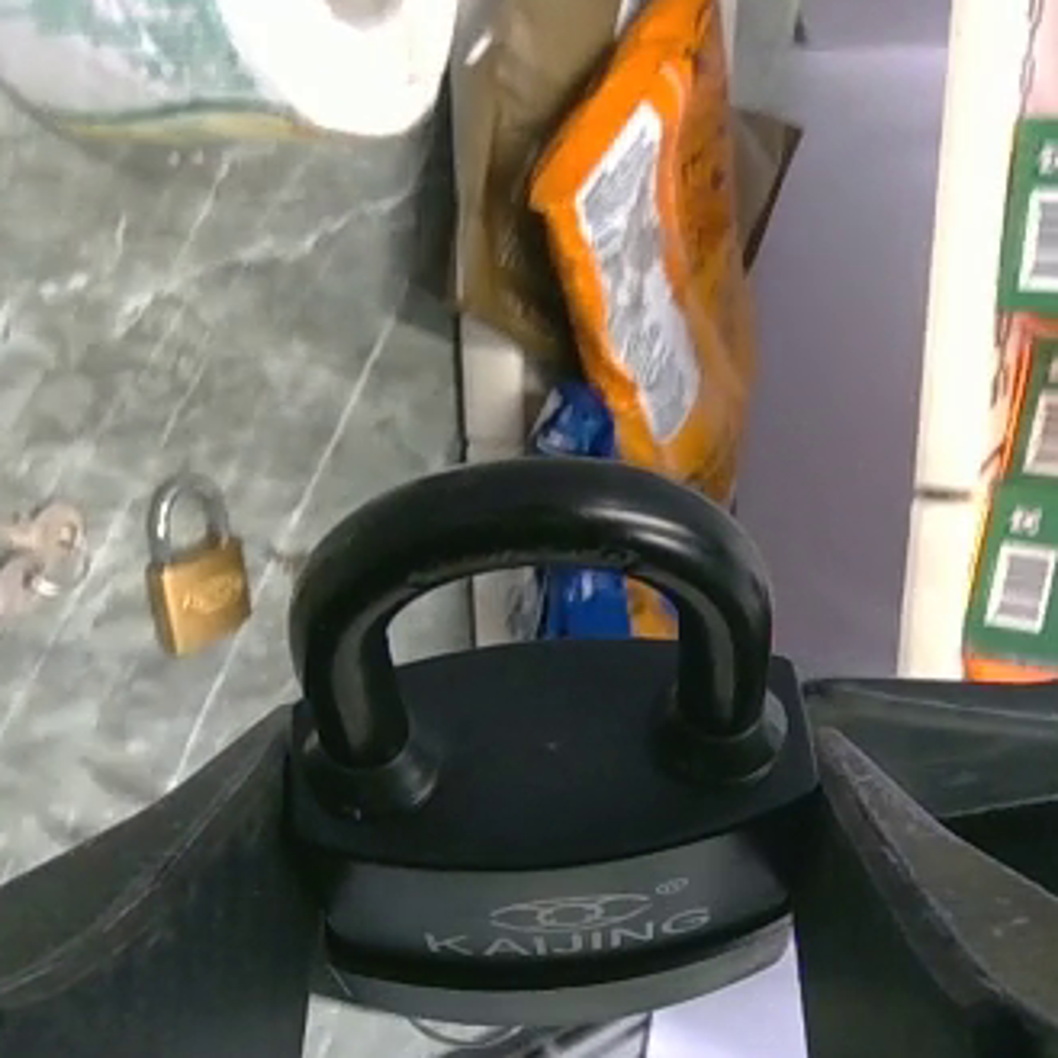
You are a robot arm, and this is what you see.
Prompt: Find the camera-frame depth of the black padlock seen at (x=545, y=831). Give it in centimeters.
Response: 11.9

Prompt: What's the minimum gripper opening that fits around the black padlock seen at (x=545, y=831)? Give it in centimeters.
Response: 5.1

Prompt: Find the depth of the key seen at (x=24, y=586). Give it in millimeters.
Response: 373

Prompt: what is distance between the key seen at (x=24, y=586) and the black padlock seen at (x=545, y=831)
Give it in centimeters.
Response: 30.8

